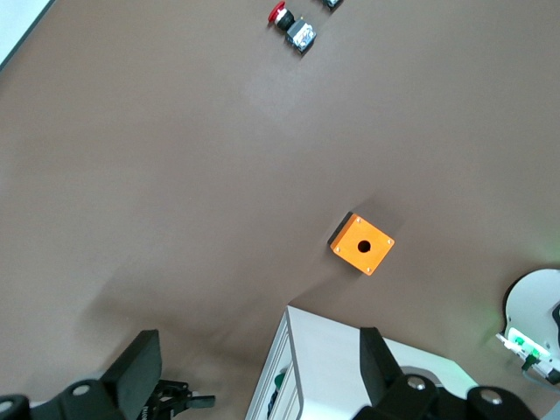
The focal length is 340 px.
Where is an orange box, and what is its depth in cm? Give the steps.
Position in the image: (356, 241)
Edges: (347, 261), (372, 225)
Size in pixels = sqrt((372 - 347)**2 + (261 - 225)**2) = 44 px
True size ~ 7.2 cm
Distance = focal length * true size / size in pixels = 340 * 7.2 / 44 = 55.6 cm
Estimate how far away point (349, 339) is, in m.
0.572
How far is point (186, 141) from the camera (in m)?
0.583
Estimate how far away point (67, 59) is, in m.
0.557
